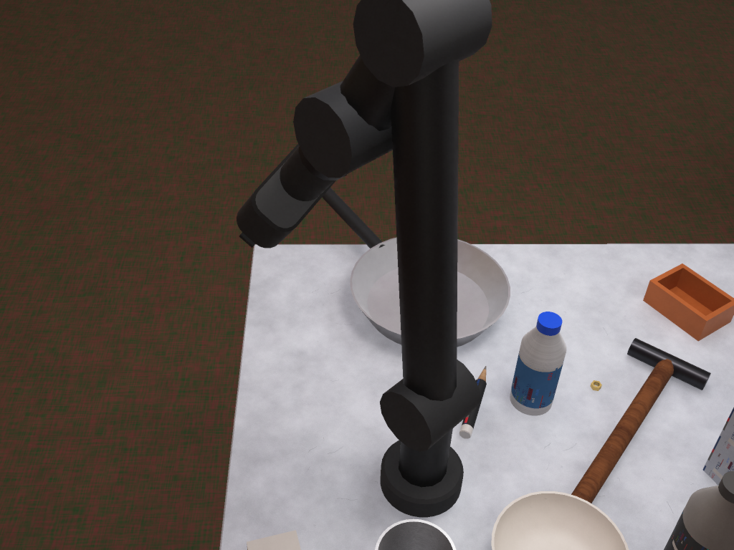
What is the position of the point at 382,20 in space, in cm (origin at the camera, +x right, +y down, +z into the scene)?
(1.2, -19.5, 61.8)

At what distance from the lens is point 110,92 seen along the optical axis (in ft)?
9.896

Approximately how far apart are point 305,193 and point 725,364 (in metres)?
0.700

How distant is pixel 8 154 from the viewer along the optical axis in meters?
2.682

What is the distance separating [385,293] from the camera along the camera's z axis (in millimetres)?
1251

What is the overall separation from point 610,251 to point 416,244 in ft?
2.338

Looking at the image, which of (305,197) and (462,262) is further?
(462,262)

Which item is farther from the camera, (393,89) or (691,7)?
(691,7)

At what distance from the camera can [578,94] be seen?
122.01 inches

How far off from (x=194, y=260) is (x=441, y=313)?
5.286ft

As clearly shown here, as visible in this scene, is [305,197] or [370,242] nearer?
[305,197]

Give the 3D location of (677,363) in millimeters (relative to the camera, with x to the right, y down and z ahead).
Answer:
(432, 123, 1124)

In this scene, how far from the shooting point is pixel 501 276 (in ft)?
4.045

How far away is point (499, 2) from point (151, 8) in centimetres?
159.3

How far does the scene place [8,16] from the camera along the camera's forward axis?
3502 mm

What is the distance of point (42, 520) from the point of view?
1653 millimetres

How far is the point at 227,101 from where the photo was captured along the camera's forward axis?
2.990 meters
